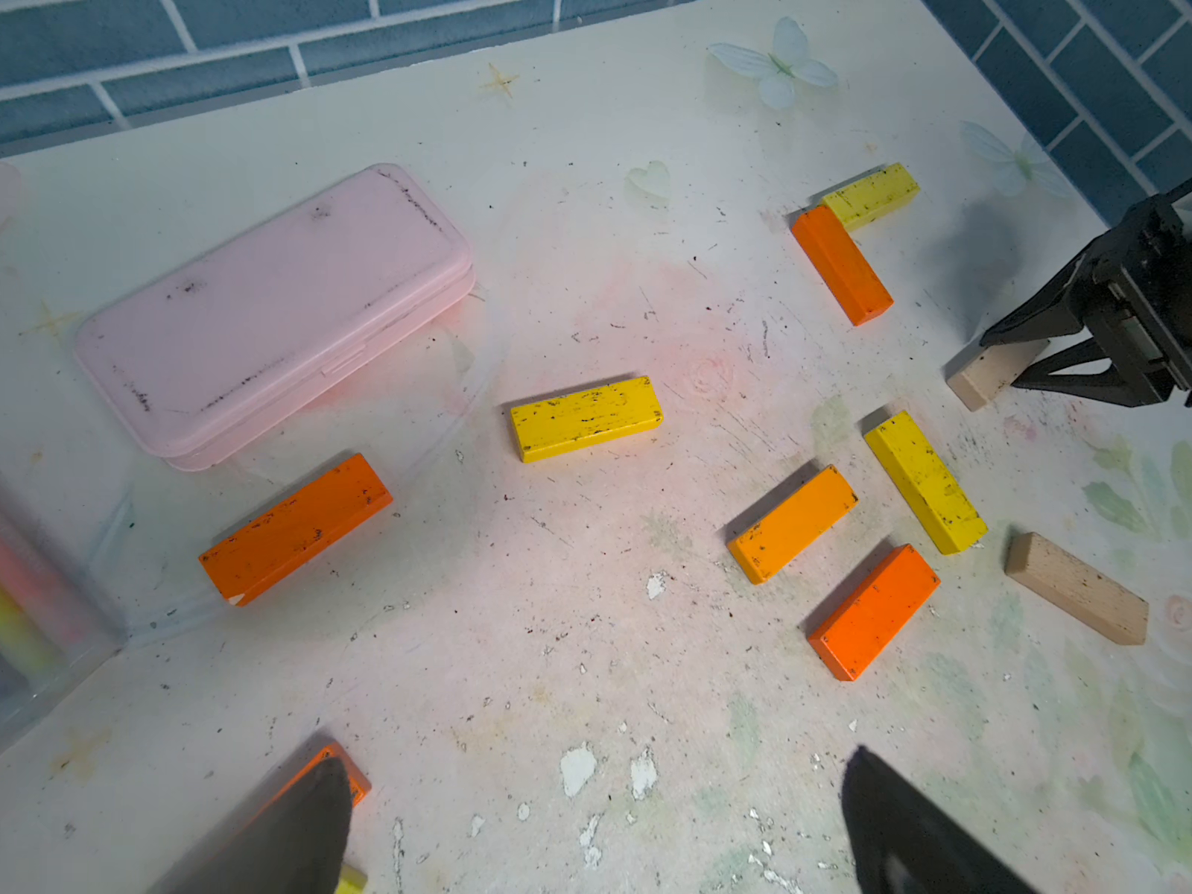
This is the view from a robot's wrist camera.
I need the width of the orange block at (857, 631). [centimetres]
3.3
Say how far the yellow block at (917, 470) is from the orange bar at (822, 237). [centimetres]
17.0
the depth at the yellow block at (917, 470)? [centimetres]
32.6
